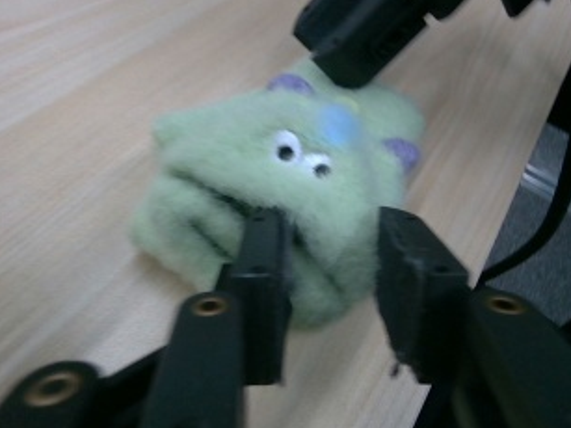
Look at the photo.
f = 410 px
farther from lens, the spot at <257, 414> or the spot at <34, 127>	the spot at <34, 127>
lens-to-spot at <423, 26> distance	144 millimeters
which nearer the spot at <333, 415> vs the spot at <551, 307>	the spot at <333, 415>
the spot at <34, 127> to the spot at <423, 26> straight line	159 millimeters
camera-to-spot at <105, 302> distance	137 millimeters
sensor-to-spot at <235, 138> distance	121 millimeters
